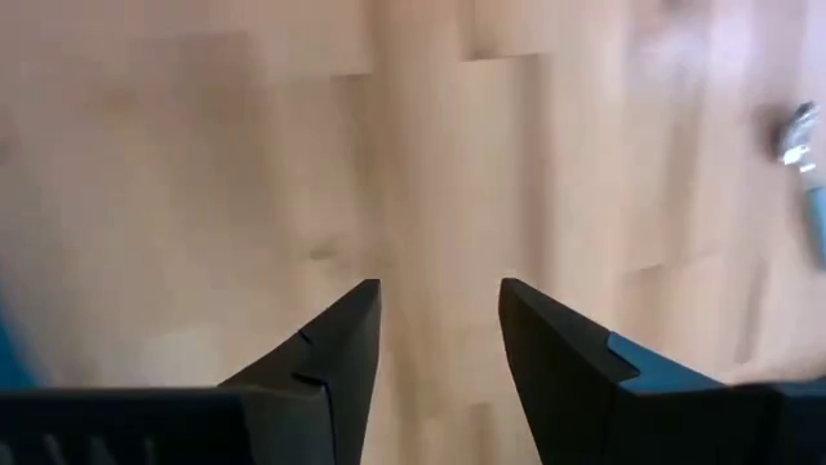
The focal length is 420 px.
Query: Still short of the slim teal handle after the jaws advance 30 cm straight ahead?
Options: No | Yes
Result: No
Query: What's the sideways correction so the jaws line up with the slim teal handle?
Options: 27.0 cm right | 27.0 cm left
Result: 27.0 cm right
